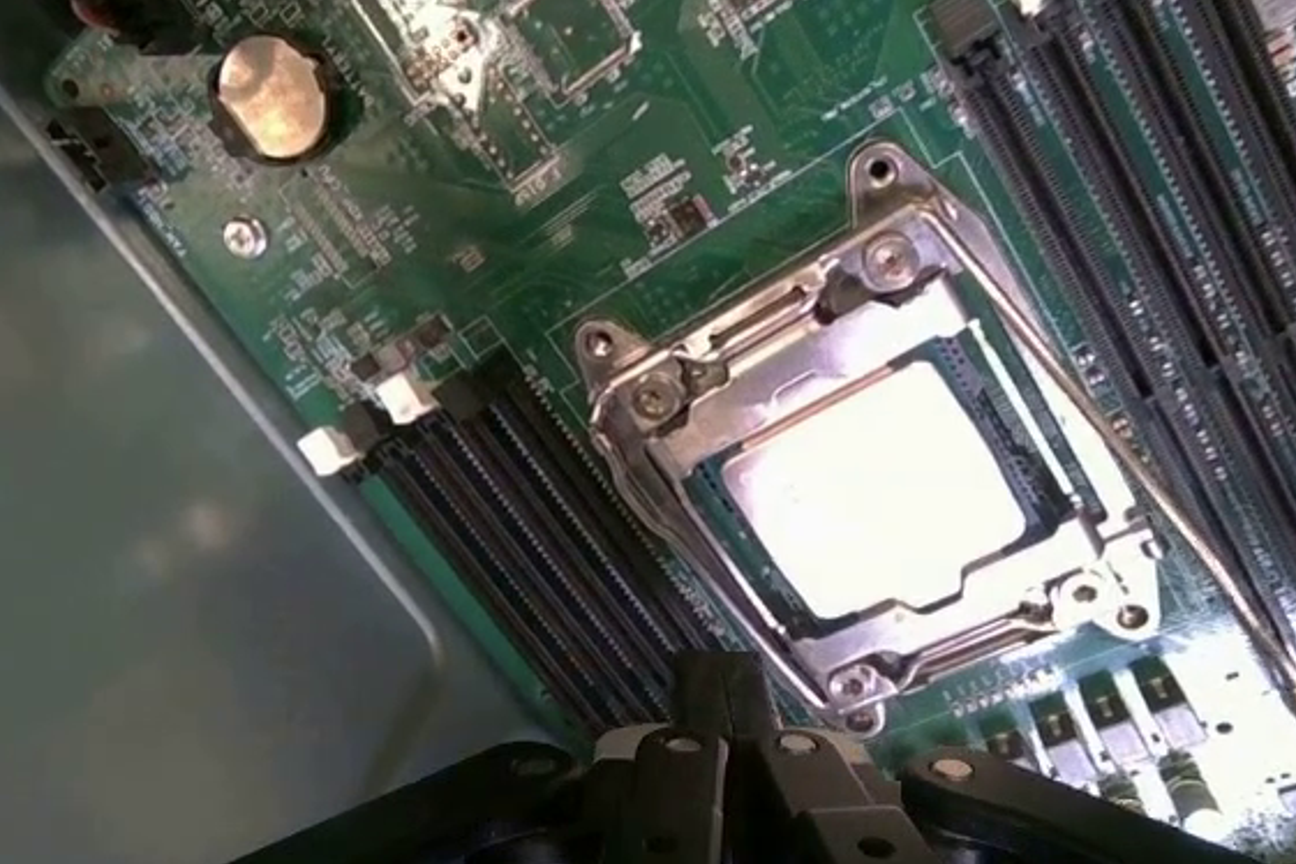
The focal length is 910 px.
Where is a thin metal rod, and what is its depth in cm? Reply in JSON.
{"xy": [1269, 643], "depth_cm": 16.1}
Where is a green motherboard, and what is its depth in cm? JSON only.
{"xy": [666, 114], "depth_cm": 14.7}
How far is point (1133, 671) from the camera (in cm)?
17.0
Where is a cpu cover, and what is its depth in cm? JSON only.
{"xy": [779, 373], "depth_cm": 15.3}
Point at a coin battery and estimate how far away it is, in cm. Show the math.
Location: (276, 95)
Opposite edges: (239, 44), (315, 146)
Apparent size = √((315 - 239)² + (146 - 44)²) = 127 px
Physical size ≈ 2.0 cm
Distance from the camera = focal length × physical size / apparent size = 910 × 2.0 / 127 = 14.3 cm
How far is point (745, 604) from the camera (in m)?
0.175
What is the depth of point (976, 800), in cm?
9.5
